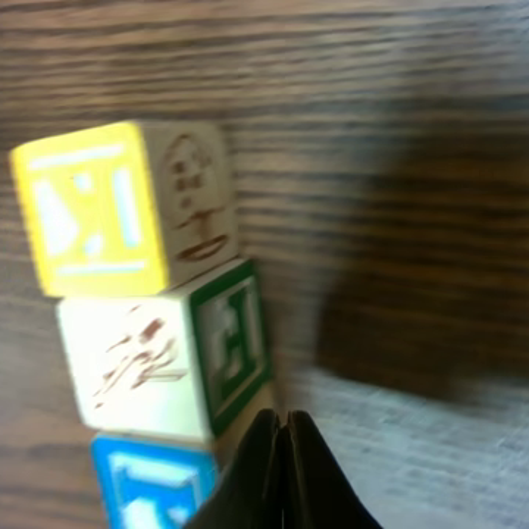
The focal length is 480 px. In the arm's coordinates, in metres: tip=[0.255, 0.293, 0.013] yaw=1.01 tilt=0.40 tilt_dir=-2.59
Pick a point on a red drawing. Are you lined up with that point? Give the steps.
Red drawing: at (188, 166)
Where the gripper would land: (310, 390)
Gap right in the image: about -0.020 m
Gap up in the image: about 0.052 m
Image right, in the arm's axes = (cos(yaw), sin(yaw)) = (cos(1.01), sin(1.01)) = (0.532, 0.847)
Image up, in the arm's axes = (-sin(yaw), cos(yaw)) = (-0.847, 0.532)
Move = gap right * image right + gap up * image up = -0.020 * (0.532, 0.847) + 0.052 * (-0.847, 0.532) = (-0.055, 0.011) m
Goal = tip + move = (0.255, 0.293) + (-0.055, 0.011) = (0.200, 0.304) m
Distance to move = sqrt((-0.055)^2 + 0.011^2) = 0.056 m
Lined up (within 0.02 m)? 0.056 >= 0.02, so no
